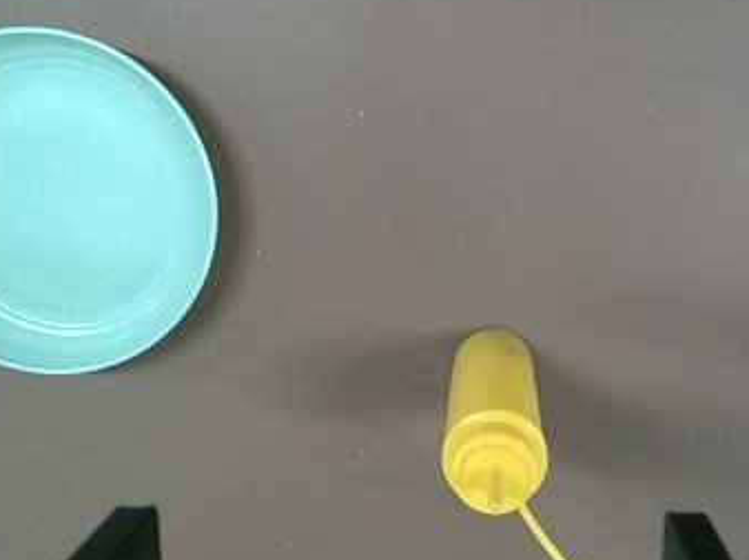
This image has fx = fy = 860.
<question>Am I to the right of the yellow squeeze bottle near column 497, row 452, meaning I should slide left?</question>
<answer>No.</answer>
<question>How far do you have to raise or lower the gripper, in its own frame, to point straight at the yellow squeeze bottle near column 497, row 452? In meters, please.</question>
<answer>0.066 down</answer>
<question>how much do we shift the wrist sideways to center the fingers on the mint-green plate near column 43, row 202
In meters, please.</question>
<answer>0.239 to the left</answer>
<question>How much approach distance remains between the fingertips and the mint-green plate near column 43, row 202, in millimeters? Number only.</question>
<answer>344</answer>
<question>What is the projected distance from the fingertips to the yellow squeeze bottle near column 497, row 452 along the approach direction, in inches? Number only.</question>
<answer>8.0</answer>
